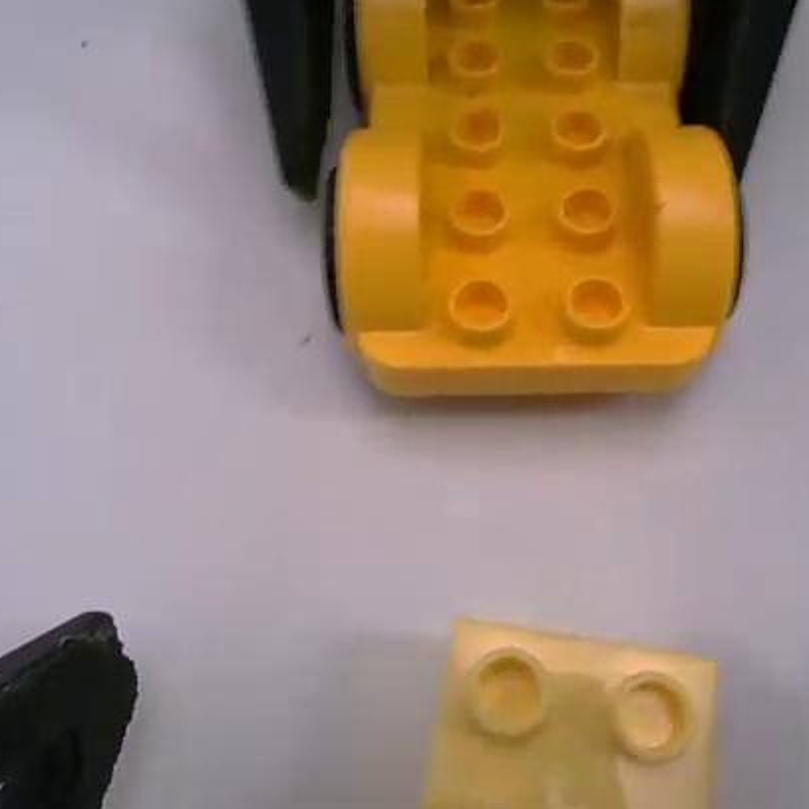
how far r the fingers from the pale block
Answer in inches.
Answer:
approx. 0.5 inches
